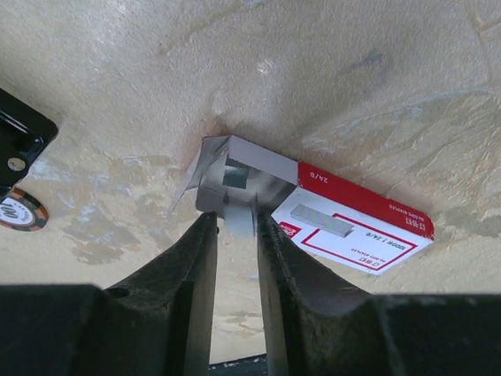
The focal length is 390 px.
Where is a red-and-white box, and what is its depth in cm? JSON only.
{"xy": [346, 225], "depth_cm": 15.9}
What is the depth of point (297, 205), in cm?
15.4
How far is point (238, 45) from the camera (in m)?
0.121
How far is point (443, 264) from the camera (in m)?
0.201
